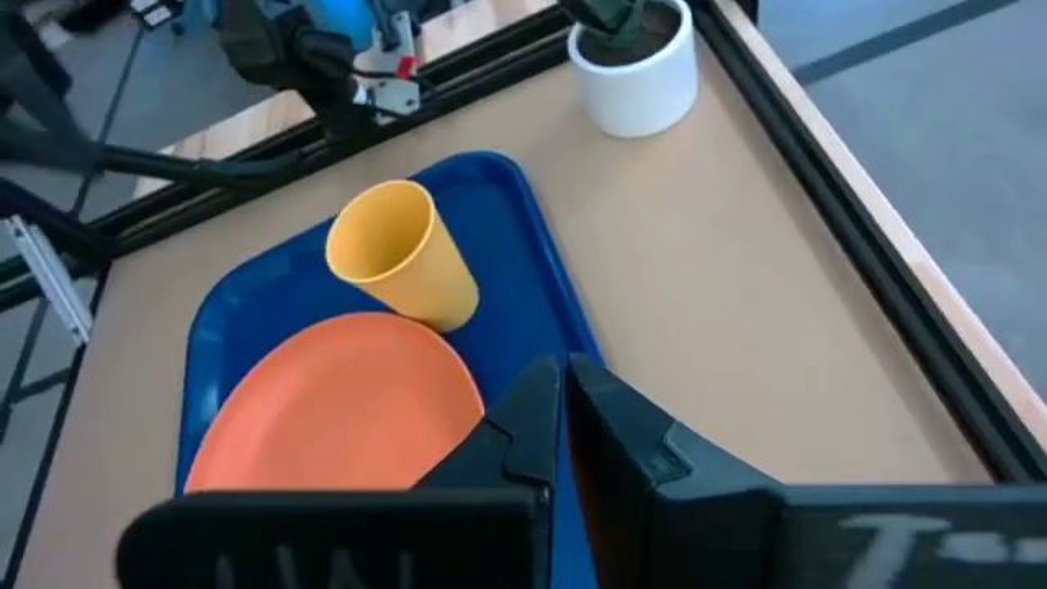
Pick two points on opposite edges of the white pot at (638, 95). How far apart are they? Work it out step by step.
True size ≈ 9.6 cm
Edge pixels: (581, 88), (695, 56)
Size in pixels = √((695 - 581)² + (88 - 56)²) = 118 px
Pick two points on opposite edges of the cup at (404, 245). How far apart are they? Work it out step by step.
True size ≈ 11.8 cm
Edge pixels: (343, 209), (476, 289)
Size in pixels = √((476 - 343)² + (289 - 209)²) = 155 px
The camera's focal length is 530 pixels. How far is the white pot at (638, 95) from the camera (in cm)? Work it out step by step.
Distance = focal length · true size / size in pixels = 530 · 9.6 / 118 = 43.1 cm
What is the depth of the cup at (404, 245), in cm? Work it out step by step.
Distance = focal length · true size / size in pixels = 530 · 11.8 / 155 = 40.3 cm
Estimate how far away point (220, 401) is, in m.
0.487
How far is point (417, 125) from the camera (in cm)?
58.9
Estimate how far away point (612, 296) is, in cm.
42.2
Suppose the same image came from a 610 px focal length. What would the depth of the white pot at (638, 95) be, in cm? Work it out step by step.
Distance = focal length · true size / size in pixels = 610 · 9.6 / 118 = 49.6 cm
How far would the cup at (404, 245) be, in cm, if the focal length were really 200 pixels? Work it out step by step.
Distance = focal length · true size / size in pixels = 200 · 11.8 / 155 = 15.2 cm
